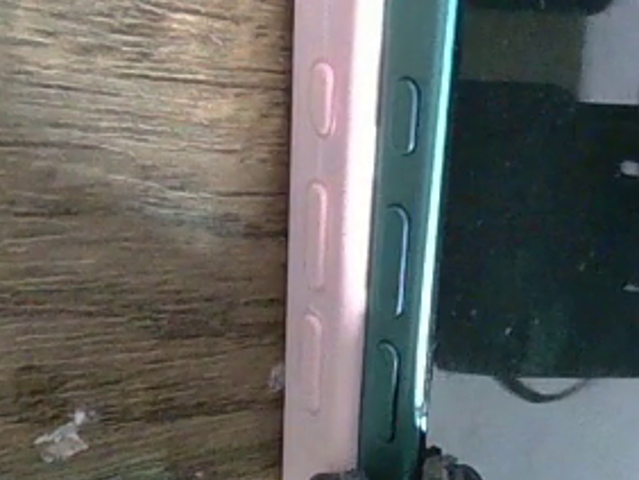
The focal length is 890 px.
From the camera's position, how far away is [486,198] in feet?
0.295

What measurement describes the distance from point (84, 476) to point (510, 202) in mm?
50

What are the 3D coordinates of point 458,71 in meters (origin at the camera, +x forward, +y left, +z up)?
(0.082, -0.013, 0.016)

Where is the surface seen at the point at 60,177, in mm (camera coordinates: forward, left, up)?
(75, 22, 5)

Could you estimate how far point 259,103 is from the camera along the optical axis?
3.45 inches

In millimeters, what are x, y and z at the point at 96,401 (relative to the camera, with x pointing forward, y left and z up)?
(85, 21, -15)

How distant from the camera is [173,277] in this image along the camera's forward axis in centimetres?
8.7

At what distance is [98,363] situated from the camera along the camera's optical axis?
3.29 inches

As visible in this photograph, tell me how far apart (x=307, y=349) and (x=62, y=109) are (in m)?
0.035

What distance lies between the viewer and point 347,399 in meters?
0.090

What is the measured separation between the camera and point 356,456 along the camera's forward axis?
0.303ft

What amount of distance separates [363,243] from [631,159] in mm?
43

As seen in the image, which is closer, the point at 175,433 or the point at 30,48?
the point at 30,48

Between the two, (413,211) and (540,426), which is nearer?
(413,211)

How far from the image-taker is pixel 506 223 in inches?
3.68

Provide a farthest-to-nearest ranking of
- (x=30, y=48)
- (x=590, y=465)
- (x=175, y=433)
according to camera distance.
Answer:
1. (x=590, y=465)
2. (x=175, y=433)
3. (x=30, y=48)

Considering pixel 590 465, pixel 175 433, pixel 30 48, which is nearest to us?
pixel 30 48

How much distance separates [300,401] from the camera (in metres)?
0.097

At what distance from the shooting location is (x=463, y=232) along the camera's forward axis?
0.292 ft

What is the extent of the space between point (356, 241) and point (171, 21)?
27mm

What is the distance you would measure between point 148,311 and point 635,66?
0.207ft

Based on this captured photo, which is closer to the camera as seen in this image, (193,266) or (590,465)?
(193,266)
